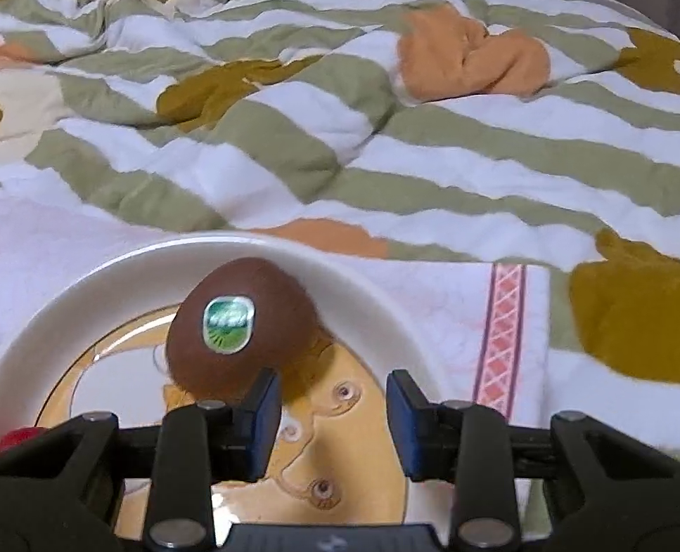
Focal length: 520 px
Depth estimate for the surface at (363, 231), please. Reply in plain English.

48.1 cm or so.

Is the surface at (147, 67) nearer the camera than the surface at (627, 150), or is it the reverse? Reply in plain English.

The surface at (627, 150), I think.

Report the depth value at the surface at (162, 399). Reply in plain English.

The camera is 21.2 cm from the surface at (162, 399).

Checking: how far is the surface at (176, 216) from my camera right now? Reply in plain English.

Roughly 49.0 cm from the viewpoint.

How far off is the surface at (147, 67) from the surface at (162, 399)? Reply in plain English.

I get 62.9 cm.

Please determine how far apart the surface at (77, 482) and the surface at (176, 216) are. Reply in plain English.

They're about 44.9 cm apart.

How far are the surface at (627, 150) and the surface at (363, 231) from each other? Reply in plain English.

Around 35.3 cm, point to point.

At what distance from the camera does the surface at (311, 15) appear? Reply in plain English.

Estimated at 77.0 cm.

